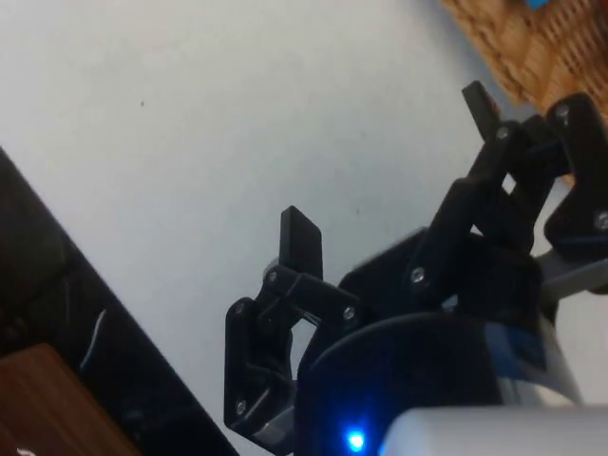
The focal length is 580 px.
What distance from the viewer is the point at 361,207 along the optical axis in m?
0.486

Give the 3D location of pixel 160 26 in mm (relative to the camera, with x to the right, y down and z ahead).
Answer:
(-113, -165, 452)

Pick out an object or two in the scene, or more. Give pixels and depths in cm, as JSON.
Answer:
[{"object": "basket", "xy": [514, 47], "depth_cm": 35.2}]

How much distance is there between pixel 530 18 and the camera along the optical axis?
0.369 meters

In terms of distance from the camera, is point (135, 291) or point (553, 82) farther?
point (135, 291)

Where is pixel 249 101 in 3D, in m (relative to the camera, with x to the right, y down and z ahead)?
(-0.045, -0.110, 0.465)

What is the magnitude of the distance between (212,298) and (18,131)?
0.783 ft

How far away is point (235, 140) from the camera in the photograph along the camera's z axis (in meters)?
0.485

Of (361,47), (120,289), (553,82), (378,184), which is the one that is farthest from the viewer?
(120,289)

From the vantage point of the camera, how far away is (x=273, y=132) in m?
0.473

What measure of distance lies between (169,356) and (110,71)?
1.030 feet

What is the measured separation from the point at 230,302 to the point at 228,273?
0.118 feet

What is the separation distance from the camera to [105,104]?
50.1 centimetres

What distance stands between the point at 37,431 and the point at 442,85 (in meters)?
0.752

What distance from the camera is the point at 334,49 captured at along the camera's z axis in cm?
42.7

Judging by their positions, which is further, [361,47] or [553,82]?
[361,47]

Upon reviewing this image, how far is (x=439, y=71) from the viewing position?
16.36 inches

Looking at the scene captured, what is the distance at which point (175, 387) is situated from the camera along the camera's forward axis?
29.35 inches
